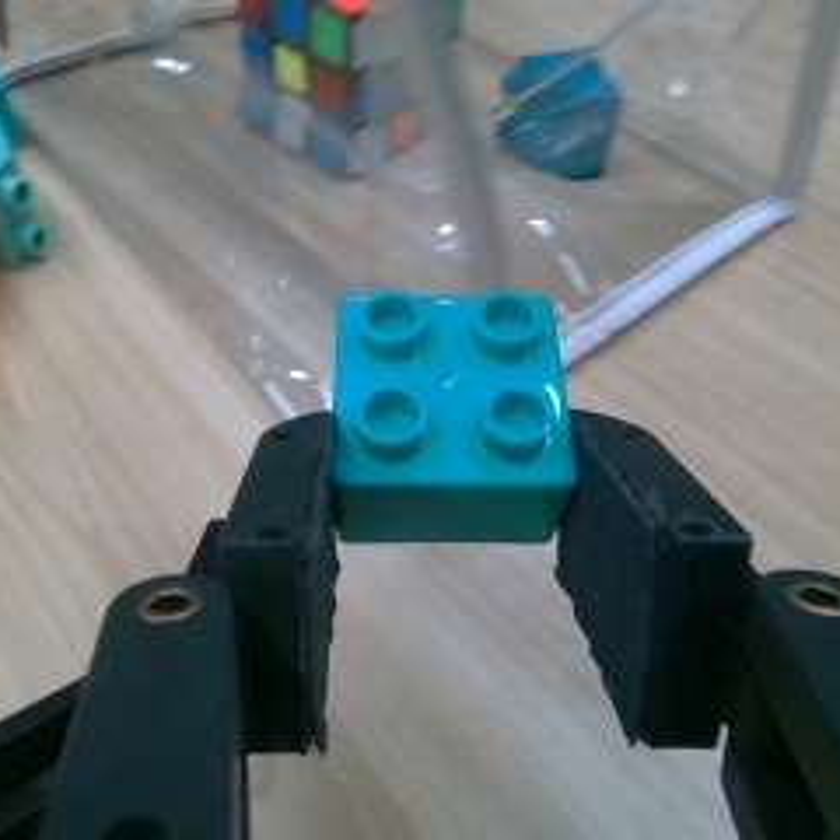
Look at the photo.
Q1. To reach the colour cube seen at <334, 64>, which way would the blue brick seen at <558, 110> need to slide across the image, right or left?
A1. Left

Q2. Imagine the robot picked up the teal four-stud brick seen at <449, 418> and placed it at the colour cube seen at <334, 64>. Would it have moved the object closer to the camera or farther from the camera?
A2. Farther

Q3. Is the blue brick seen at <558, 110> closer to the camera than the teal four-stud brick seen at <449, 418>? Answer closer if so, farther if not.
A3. Farther

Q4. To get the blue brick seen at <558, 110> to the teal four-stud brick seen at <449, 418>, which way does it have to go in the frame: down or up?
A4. Down

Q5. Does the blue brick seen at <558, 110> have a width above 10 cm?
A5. No

